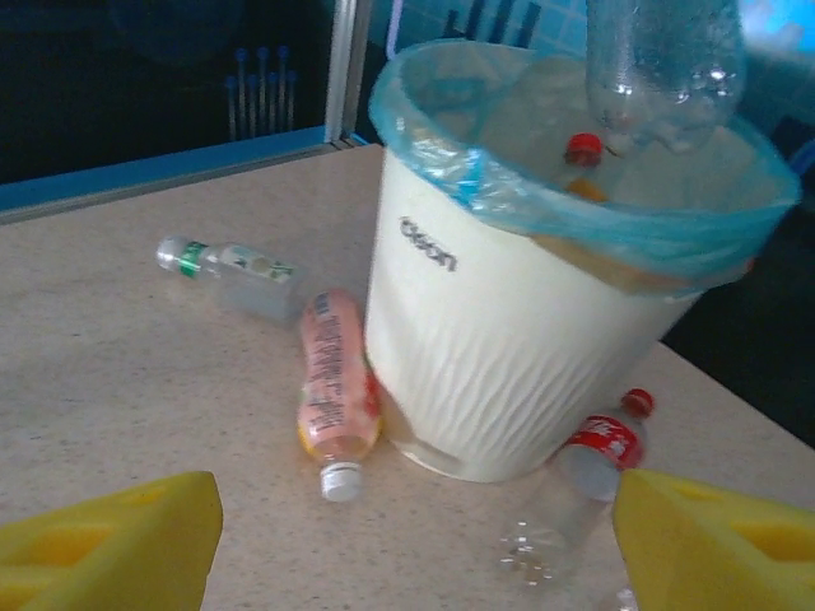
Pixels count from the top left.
Operator: Would a 40 mm slot accommodate the pink bottle at (338, 419) widthwise? (yes/no)
Robot: No.
Operator: In the actual world, the red label at (604, 433) is how far from the pink bottle at (338, 419)? [mm] Leave out the unit.
Robot: 239
